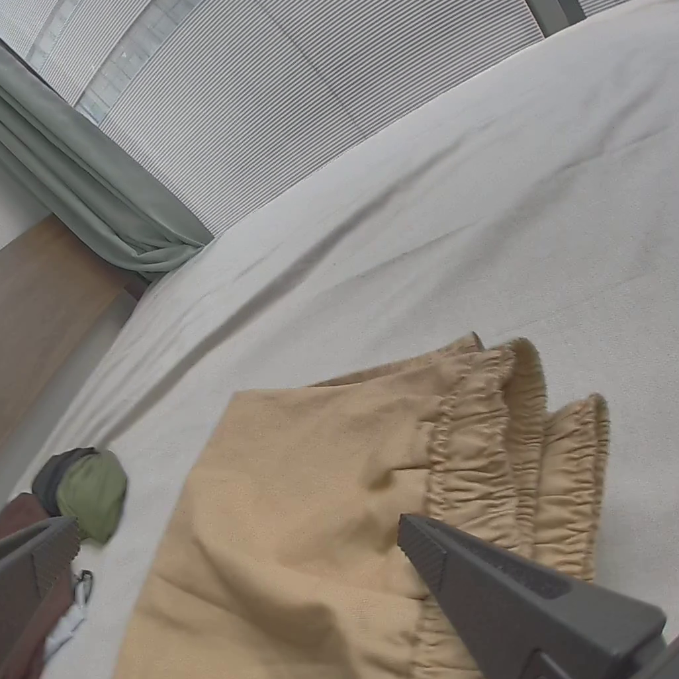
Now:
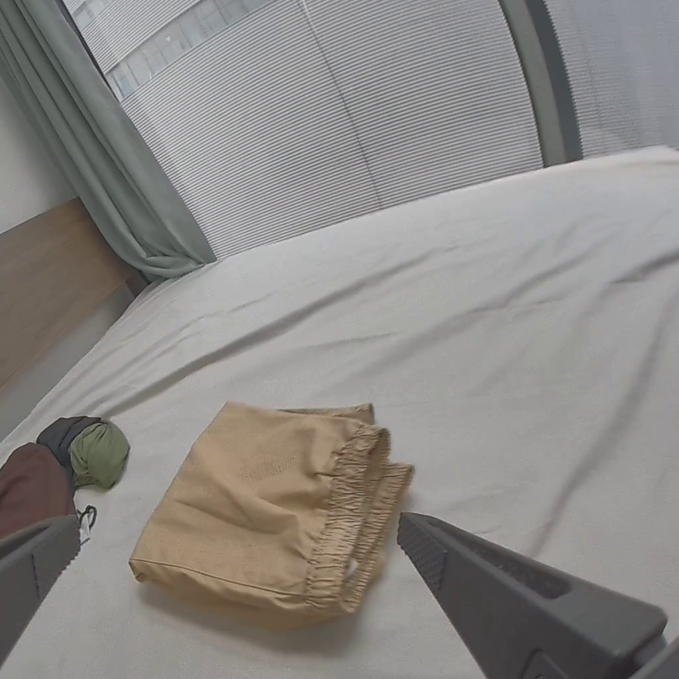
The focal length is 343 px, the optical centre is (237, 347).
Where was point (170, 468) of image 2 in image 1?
[173, 506]
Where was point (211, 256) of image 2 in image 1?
[208, 235]
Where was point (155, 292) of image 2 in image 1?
[156, 290]
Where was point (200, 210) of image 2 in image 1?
[184, 190]
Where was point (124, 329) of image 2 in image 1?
[127, 338]
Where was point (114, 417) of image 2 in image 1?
[112, 442]
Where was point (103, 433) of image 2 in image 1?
[92, 467]
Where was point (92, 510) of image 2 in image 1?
[88, 577]
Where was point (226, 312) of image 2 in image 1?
[229, 283]
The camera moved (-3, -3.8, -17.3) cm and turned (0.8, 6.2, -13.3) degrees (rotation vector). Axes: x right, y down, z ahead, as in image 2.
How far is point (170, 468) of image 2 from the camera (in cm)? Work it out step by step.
Match in image 1: (173, 506)
Lens distortion: too large to triangulate
Estimated depth ≈ 46.0 cm
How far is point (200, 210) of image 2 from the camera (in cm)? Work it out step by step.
Match in image 1: (184, 190)
Lens distortion: too large to triangulate
Estimated depth ≈ 131.0 cm
